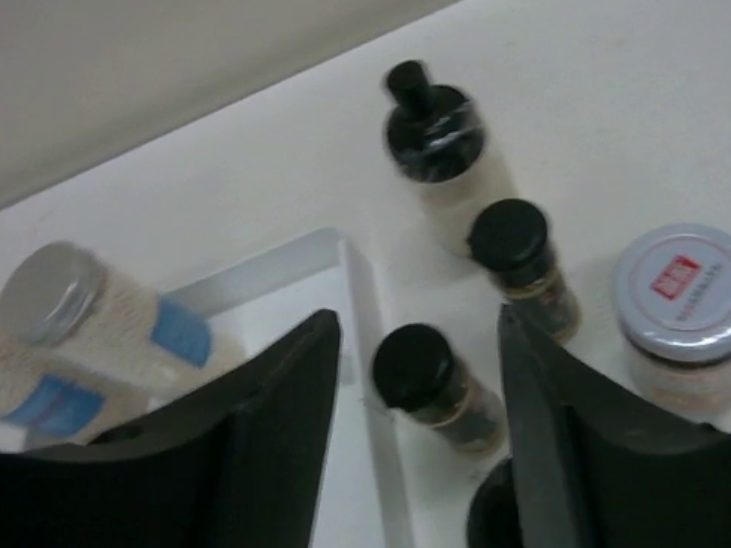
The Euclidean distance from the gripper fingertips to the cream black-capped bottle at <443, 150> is 18.7 cm.
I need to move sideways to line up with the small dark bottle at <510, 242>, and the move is 4.0 cm right.
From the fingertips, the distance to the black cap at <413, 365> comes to 11.9 cm.
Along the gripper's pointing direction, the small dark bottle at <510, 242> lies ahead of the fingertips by 9.8 cm.
